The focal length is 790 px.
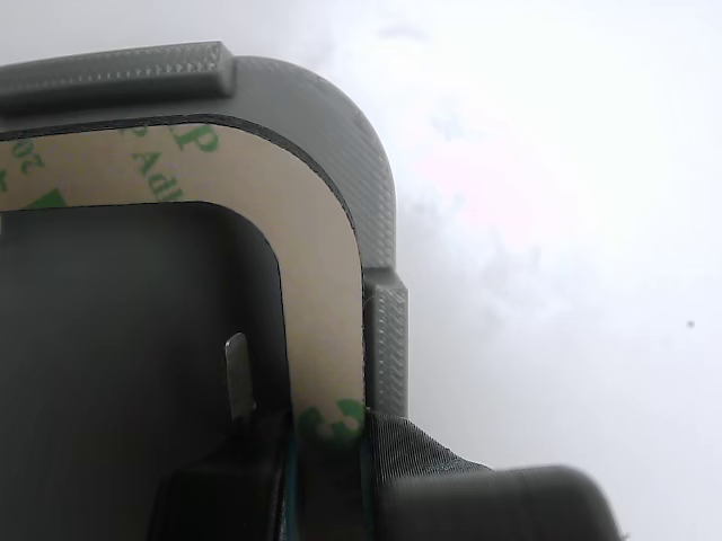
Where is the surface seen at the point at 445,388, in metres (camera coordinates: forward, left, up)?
(0.220, -0.020, -0.028)

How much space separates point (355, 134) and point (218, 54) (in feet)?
0.109

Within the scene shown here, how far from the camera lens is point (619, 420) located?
226mm

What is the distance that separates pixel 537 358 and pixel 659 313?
0.135 ft

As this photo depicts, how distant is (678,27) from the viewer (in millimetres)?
206

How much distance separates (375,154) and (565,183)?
0.082 meters

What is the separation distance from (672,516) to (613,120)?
0.435 feet

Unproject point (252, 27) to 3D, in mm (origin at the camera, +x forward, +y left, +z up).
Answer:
(198, 33, 71)

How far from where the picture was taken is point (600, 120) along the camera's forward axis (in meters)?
0.210

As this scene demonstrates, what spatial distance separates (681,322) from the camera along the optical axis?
0.222m

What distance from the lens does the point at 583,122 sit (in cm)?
21.0

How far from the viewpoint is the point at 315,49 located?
201 mm

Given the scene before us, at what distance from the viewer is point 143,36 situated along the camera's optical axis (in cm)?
19.6

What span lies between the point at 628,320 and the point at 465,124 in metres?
0.076

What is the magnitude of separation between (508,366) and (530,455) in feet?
0.098

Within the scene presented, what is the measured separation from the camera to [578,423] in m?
0.225

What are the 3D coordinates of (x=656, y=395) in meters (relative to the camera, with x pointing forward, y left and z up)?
(0.226, -0.088, -0.033)

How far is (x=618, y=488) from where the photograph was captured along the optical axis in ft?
0.756
